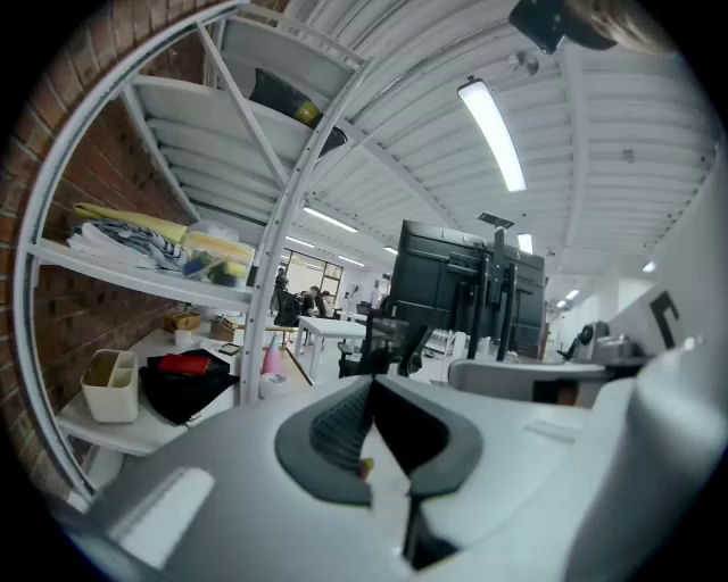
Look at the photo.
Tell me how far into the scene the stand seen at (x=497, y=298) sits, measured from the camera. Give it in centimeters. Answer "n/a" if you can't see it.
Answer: 93.6
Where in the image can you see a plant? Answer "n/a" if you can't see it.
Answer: n/a
